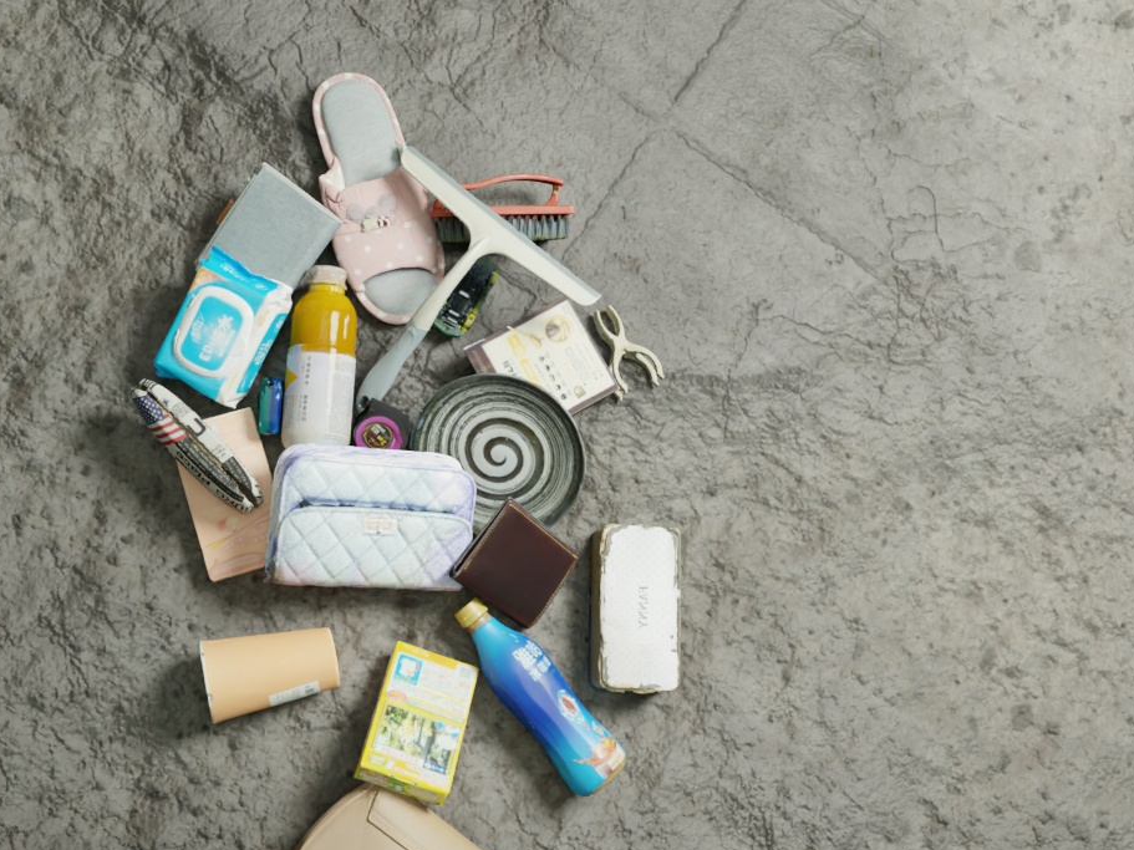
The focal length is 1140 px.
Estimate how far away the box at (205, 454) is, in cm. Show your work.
Edges: (137, 385), (258, 507)
True span ≈ 16.3 cm
Apparent span = sqrt((258 - 137)^2 + (507 - 385)^2) = 172 px
Depth = focal length * true span / apparent span = 1140 * 16.3 / 172 = 108.0 cm
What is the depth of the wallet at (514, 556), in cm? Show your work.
Edges: (545, 526), (484, 603)
True span ≈ 9.6 cm
Apparent span = sqrt((545 - 484)^2 + (603 - 526)^2) = 98 px
Depth = focal length * true span / apparent span = 1140 * 9.6 / 98 = 111.7 cm
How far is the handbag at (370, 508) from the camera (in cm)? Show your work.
Edges: (270, 517), (473, 517)
True span ≈ 19.5 cm
Apparent span = 473 - 270 = 203 px
Depth = focal length * true span / apparent span = 1140 * 19.5 / 203 = 109.5 cm
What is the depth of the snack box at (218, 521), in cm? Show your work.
Edges: (209, 417), (253, 572)
True span ≈ 15.9 cm
Apparent span = sqrt((253 - 209)^2 + (572 - 417)^2) = 161 px
Depth = focal length * true span / apparent span = 1140 * 15.9 / 161 = 112.6 cm
